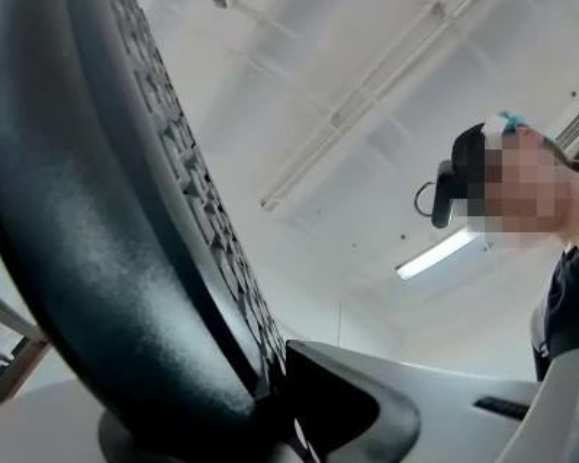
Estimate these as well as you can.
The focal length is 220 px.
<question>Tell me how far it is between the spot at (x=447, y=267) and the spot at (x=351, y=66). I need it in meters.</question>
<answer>2.63 m.</answer>
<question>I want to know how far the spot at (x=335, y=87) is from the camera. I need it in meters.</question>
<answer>2.05 m.</answer>
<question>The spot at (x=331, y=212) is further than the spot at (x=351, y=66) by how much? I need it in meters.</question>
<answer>0.85 m.</answer>
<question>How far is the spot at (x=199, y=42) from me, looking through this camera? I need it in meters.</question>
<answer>1.96 m.</answer>
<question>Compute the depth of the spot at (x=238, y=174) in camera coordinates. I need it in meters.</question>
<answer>2.83 m.</answer>
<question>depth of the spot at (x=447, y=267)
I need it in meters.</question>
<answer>2.58 m.</answer>
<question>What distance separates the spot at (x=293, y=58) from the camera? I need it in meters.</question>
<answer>1.98 m.</answer>
